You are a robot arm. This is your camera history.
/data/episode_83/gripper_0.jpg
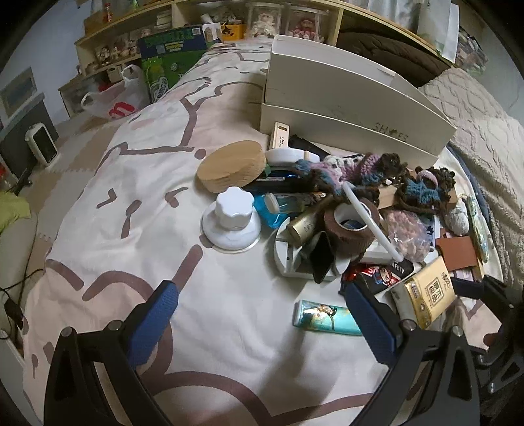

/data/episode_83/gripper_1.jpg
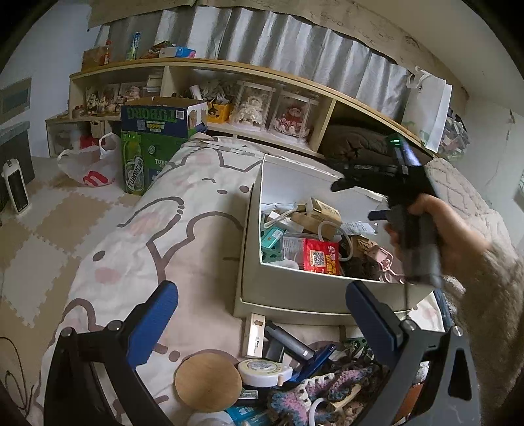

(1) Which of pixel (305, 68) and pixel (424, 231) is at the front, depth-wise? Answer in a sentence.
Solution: Pixel (424, 231) is closest.
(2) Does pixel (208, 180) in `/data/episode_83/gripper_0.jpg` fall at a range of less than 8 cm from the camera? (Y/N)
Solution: N
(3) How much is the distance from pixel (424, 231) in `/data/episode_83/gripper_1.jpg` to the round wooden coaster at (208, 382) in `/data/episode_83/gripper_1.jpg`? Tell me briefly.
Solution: roughly 27.1 cm
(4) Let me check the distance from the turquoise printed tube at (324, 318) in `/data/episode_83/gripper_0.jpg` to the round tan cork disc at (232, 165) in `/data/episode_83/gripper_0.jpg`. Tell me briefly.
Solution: ~14.4 cm
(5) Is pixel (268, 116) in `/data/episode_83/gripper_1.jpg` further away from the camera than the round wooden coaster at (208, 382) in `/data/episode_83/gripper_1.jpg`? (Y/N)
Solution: Y
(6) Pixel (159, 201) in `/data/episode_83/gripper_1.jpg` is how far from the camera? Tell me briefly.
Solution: Approximately 34.8 cm.
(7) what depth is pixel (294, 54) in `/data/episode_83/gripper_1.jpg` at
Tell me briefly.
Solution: 73.4 cm from the camera.
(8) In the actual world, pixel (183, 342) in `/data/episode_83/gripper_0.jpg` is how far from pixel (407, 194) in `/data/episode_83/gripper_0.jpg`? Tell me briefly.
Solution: About 23.2 cm apart.
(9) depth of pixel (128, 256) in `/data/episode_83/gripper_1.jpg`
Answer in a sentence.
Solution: That's 23.9 cm.
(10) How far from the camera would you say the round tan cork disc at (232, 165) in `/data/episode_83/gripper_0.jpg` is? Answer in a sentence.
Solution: It's about 16.6 cm away.
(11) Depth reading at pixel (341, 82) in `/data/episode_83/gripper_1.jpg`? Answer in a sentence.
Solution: It's roughly 78.9 cm from the lens.
